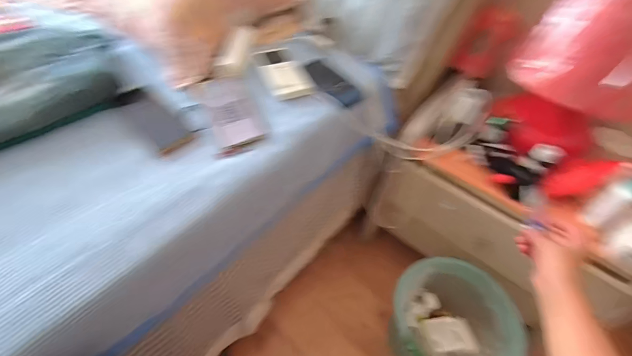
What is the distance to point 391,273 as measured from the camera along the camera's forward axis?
0.871m

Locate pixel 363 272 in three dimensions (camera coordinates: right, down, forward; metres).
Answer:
(0.133, 0.266, 0.875)

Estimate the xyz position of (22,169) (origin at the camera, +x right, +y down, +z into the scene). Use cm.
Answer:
(-44.6, -1.3, 47.1)

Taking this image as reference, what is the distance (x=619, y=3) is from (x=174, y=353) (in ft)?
2.939

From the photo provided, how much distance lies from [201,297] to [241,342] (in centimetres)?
26.6

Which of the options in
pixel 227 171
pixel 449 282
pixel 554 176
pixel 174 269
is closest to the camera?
pixel 174 269

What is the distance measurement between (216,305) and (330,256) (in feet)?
1.265

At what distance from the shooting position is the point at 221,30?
633 mm

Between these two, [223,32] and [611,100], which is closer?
[611,100]

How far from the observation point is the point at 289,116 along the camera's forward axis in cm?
57.5

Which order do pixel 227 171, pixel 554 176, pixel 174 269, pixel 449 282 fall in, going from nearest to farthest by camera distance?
pixel 174 269 → pixel 227 171 → pixel 554 176 → pixel 449 282

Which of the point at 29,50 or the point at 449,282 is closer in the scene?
the point at 29,50

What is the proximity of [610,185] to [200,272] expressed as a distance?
714 mm

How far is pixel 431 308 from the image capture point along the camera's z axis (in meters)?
0.747

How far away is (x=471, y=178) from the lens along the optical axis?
2.065ft

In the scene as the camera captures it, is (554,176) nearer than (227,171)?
No

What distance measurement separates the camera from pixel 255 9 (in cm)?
66.4

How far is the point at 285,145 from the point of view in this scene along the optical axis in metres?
0.573

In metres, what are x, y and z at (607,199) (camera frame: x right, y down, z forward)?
(0.506, 0.038, 0.538)

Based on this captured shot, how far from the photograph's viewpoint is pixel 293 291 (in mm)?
823

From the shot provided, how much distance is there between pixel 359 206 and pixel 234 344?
45.0 centimetres

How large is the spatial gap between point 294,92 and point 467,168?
385 mm

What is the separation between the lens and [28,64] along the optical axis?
56.8 cm
